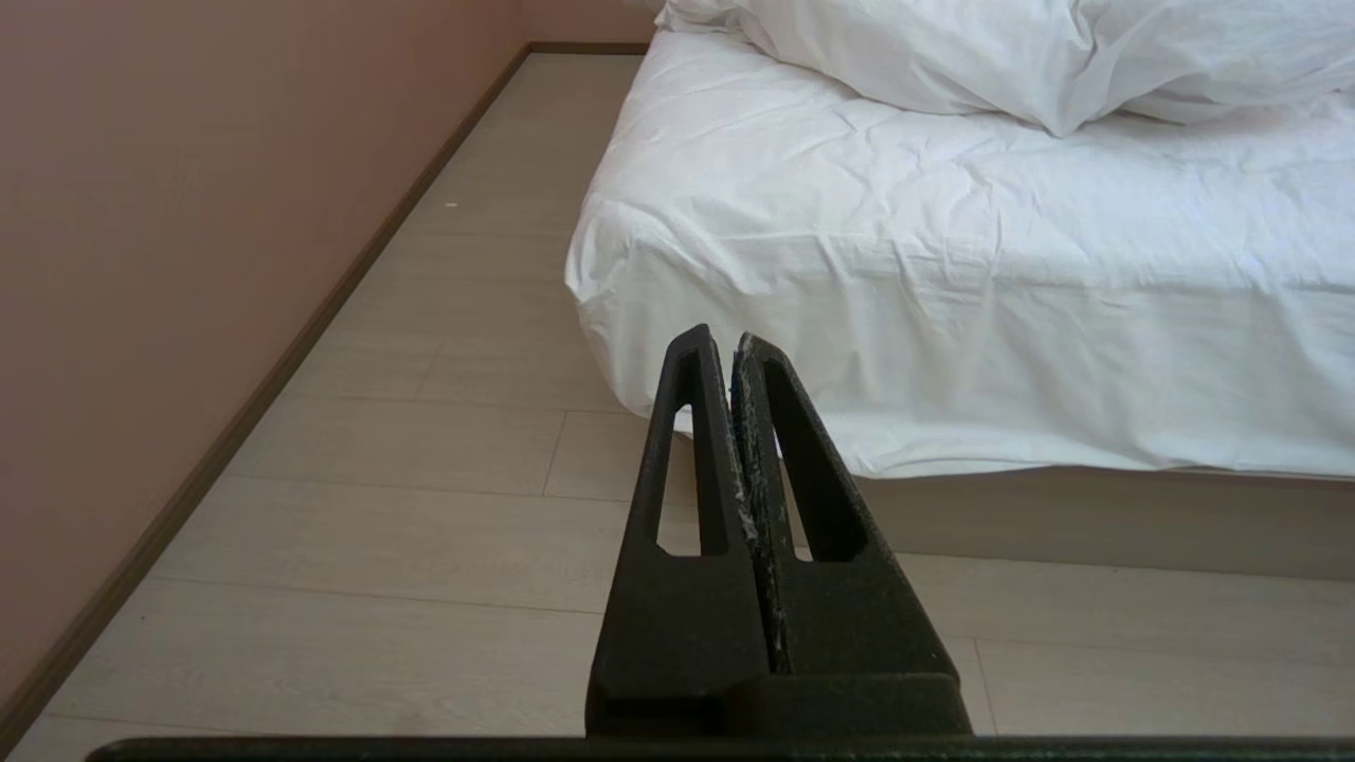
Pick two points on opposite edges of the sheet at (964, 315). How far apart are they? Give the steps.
True size ~ 39.7 cm
Edges: (950, 472), (984, 114)
Size in pixels = sqrt((984 - 950)**2 + (472 - 114)**2) = 360 px
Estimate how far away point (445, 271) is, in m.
1.553
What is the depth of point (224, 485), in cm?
112.7
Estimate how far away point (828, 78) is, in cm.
85.0
